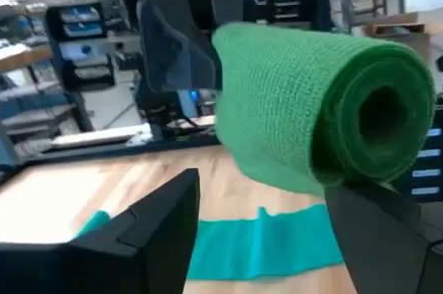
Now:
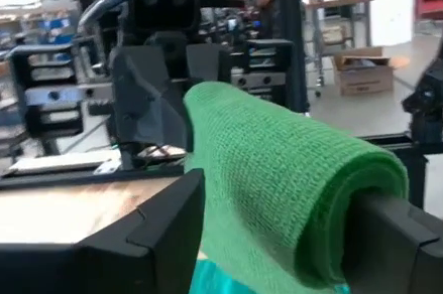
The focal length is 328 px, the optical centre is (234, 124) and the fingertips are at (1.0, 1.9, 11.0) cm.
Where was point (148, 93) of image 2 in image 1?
[175, 41]
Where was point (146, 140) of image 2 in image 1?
[175, 89]
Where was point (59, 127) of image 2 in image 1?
[93, 81]
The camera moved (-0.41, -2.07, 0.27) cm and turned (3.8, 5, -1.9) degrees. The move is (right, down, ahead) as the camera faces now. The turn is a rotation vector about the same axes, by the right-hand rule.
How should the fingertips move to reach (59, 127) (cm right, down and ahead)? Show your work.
In image 1: (93, 81)
Lens distortion: small
Without the rotation = (93, 81) rotated by (-3.8, -5, 1.9) degrees = (60, 96)
Disparity in y = 96 - 127 = -31 px
Pixels from centre = 96 - 124 = -28 px
Depth = (focal length * move down - pixels from centre * move ahead) / disparity = (328 * (-2.07) - (-28) * 0.27) / (-31) = (-678.96 - (-7.56)) / (-31) = -671.4 / (-31) = 21.7 cm
Right of the camera = (x - centre x) * depth / focal length = (59 - 234) * 21.7 / 328 = -11.6 cm
Down from the camera = (y - centre y) * depth / focal length = (127 - 124) * 21.7 / 328 = 0.2 cm
Offset = (right, down, depth) - fingertips = (-11.6, 0.2, 21.7) - (1.0, 1.9, 11.0) = (-12.6, -1.7, 10.7) cm
Between the fingers? no
